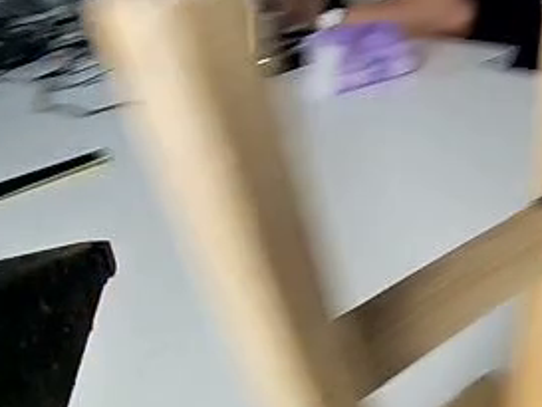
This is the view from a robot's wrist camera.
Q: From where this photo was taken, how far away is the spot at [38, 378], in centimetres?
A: Approximately 8.1 centimetres.
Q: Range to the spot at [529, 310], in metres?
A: It's roughly 0.223 metres from the lens.
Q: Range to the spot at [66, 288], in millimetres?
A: About 89 millimetres.
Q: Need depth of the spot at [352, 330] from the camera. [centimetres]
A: Looks like 16.7 centimetres.
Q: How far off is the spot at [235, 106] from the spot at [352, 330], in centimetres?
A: Around 8.0 centimetres.
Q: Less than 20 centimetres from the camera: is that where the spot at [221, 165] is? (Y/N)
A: Y
